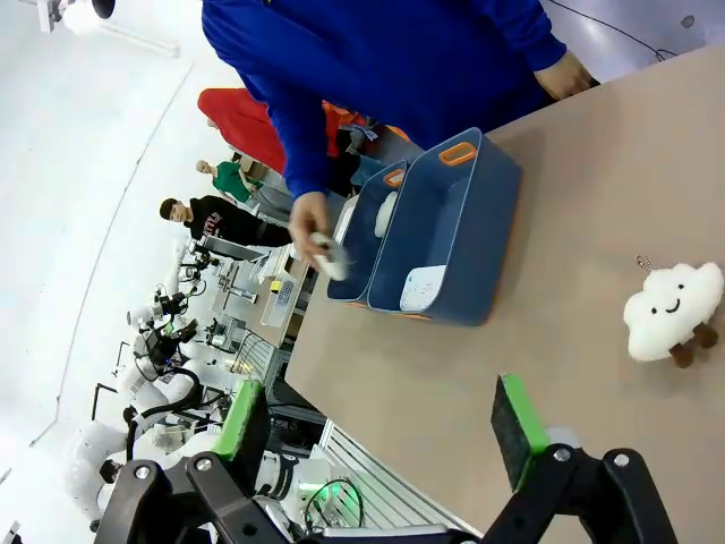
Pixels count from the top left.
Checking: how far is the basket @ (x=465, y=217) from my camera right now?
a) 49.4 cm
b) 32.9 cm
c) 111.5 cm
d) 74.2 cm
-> a) 49.4 cm
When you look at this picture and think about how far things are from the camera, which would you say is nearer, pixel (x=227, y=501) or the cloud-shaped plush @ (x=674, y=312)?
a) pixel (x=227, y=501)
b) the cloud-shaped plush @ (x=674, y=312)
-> a) pixel (x=227, y=501)
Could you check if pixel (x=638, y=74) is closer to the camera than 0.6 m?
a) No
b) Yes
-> b) Yes
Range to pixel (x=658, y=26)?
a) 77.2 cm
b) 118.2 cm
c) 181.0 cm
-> b) 118.2 cm
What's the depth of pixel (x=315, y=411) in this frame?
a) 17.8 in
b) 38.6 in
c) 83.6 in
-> c) 83.6 in
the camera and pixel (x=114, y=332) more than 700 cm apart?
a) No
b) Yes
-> a) No
